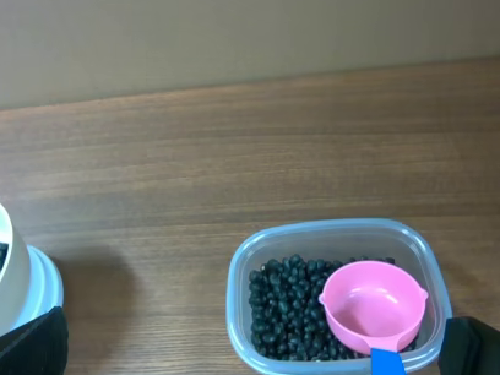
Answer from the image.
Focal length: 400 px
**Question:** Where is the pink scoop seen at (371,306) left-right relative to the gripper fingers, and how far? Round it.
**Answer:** Right: 9 centimetres

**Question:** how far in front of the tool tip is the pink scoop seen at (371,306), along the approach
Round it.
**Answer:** 18 centimetres

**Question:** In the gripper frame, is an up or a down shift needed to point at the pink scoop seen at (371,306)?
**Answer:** Down

